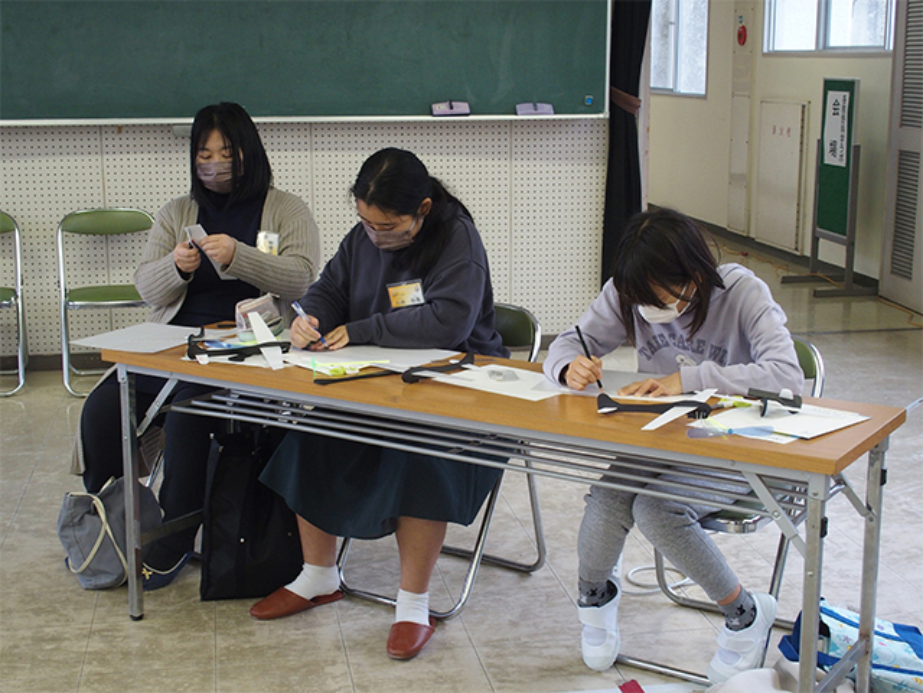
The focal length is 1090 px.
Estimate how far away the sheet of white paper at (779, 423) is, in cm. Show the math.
Opposite edges: (692, 423), (859, 423)
True size ≈ 30.6 cm
Size in the image = 859 - 692 = 167 px
Depth = focal length · true size / size in the image = 1090 · 30.6 / 167 = 199.7 cm
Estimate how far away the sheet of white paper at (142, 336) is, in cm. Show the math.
Opposite edges: (70, 342), (197, 329)
True size ≈ 32.4 cm
Size in the image = √((197 - 70)² + (342 - 329)²) = 128 px
Depth = focal length · true size / size in the image = 1090 · 32.4 / 128 = 275.9 cm
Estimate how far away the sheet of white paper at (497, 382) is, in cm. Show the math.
Opposite edges: (439, 374), (555, 396)
True size ≈ 25.6 cm
Size in the image = √((555 - 439)² + (396 - 374)²) = 118 px
Depth = focal length · true size / size in the image = 1090 · 25.6 / 118 = 236.5 cm
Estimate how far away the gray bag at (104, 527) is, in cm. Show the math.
Opposite edges: (109, 481), (109, 588)
True size ≈ 28.9 cm
Size in the image = 588 - 481 = 107 px
Depth = focal length · true size / size in the image = 1090 · 28.9 / 107 = 294.4 cm
